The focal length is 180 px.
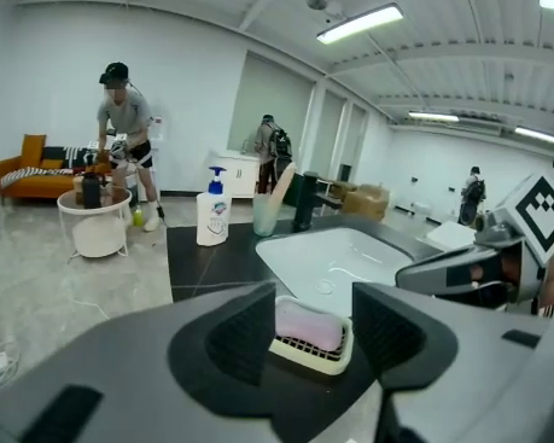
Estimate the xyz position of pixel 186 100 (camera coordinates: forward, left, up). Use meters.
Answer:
(2.119, 1.324, 1.603)

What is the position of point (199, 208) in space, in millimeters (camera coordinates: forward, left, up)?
(365, 157, 24)

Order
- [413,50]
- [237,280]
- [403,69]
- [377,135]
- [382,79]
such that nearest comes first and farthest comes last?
[237,280] < [413,50] < [403,69] < [382,79] < [377,135]

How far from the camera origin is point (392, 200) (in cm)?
450.5

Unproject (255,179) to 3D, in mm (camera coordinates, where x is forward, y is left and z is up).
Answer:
(2663, 332, 620)

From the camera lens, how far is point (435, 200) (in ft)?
11.659

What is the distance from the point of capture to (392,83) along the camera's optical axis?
2.414 meters

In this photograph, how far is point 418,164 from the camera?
378.6cm

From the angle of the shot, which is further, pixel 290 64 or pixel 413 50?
pixel 290 64

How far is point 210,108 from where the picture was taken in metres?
2.314

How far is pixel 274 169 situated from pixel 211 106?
132.7cm

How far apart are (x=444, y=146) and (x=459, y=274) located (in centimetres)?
531.7

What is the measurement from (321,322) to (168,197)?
2.887 metres

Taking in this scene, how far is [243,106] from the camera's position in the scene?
2542 mm

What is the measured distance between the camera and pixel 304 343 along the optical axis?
209mm

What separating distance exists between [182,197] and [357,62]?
3.544 meters

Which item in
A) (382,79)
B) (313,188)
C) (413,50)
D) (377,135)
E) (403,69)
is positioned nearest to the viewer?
(313,188)

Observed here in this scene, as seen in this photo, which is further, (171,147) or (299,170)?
(299,170)

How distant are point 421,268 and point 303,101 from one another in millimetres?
3677

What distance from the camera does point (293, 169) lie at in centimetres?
41.8

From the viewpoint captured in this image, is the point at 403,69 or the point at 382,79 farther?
the point at 382,79

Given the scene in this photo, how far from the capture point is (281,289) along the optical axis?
319mm

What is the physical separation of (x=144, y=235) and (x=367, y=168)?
15.964 ft
